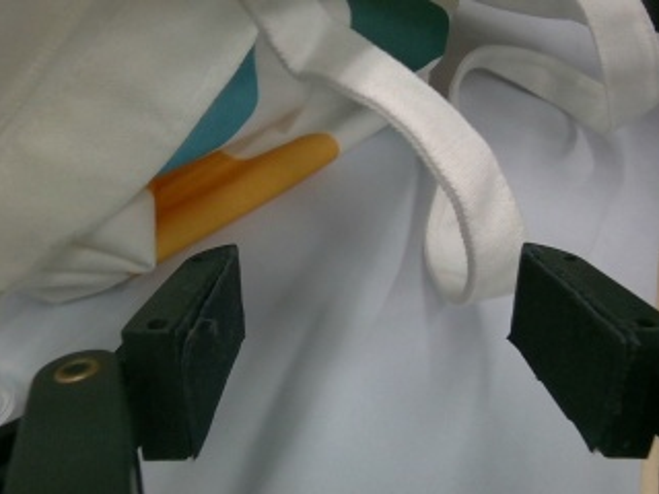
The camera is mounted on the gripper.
Say the depth of the spot at column 25, row 365. Give it in metres.
Answer: 0.147 m.
how far away is the tote bag near column 52, row 134 from the camera in this shot
Give it in metres.
Answer: 0.112 m.
how far away is the spot at column 627, row 243 from the camera in this shot
Give it in metres.
Answer: 0.227 m.
Of the two, the spot at column 176, row 124 and the spot at column 371, row 309, which one is farther back?
Answer: The spot at column 371, row 309.
Camera distance of the spot at column 447, row 175? Give it in metres.
Answer: 0.091 m.
What is the distance between the camera and the spot at column 219, row 213? Give it in metres.
Answer: 0.185 m.
Along the viewing direction, how far away is the spot at column 231, row 62? Give it in metres.
Answer: 0.121 m.
